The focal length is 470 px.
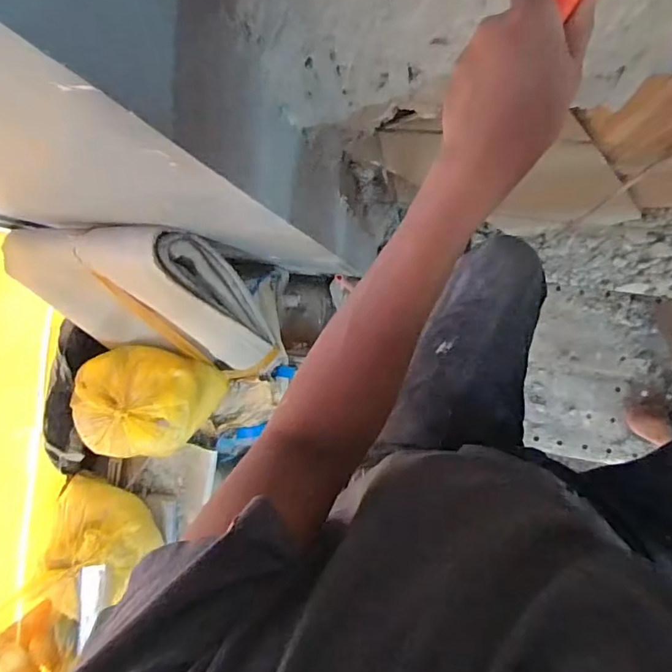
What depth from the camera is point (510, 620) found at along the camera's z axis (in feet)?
0.772

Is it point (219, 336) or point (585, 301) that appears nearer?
point (585, 301)

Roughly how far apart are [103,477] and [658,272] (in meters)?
1.965

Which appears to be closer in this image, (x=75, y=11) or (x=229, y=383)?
(x=75, y=11)

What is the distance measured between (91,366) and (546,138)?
117.3cm

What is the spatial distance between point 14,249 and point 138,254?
316 millimetres

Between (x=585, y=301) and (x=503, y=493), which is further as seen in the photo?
(x=585, y=301)

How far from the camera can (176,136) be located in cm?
40.8

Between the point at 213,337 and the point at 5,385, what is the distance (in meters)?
0.480

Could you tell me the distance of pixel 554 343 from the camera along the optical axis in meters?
1.002

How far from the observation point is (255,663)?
19.5 centimetres

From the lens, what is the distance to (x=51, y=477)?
1.265 metres

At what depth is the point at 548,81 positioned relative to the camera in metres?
0.265

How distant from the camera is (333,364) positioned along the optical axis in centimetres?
32.2

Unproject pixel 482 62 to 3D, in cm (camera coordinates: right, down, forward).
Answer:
(9.0, -16.8, 28.1)

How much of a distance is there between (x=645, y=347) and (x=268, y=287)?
1.006 meters

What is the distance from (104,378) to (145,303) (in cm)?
23.0

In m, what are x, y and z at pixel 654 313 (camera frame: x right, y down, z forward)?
(0.669, -0.051, 0.976)

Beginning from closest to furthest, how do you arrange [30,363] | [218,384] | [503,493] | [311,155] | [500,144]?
[500,144], [503,493], [311,155], [30,363], [218,384]

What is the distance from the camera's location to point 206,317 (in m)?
1.238

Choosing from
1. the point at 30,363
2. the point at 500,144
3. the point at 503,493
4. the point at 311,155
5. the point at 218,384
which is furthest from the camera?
the point at 218,384

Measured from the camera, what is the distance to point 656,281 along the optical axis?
5.588 ft

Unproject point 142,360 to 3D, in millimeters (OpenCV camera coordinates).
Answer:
(-481, 58, 1200)
